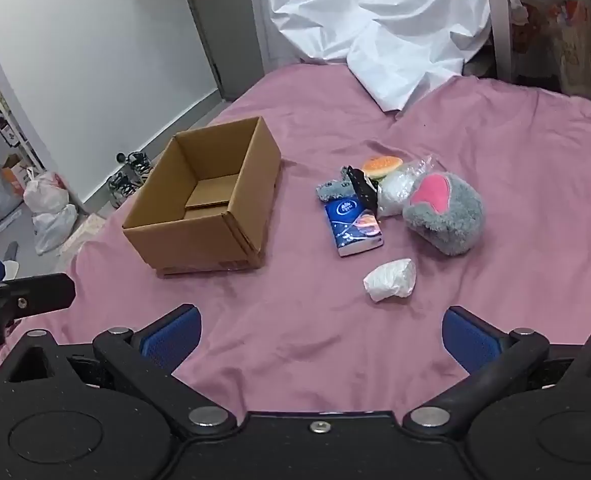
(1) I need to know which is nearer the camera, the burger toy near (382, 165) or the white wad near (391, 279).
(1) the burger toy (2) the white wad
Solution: 2
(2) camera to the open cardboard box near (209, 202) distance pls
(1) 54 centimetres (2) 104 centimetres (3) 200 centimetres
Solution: 1
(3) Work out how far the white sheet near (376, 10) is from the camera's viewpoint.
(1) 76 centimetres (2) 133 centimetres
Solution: 1
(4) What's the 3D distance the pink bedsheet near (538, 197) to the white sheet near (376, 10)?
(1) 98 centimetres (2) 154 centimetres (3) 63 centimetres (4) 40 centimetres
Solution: 3
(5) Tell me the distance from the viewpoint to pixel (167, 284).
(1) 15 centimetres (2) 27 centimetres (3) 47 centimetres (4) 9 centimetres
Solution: 3
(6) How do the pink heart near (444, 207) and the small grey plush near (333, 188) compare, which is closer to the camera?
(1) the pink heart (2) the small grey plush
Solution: 1
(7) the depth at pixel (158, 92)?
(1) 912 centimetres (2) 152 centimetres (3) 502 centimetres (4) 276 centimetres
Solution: 2
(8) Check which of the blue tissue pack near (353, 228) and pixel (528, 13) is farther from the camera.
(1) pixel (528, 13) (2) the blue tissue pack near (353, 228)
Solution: 1
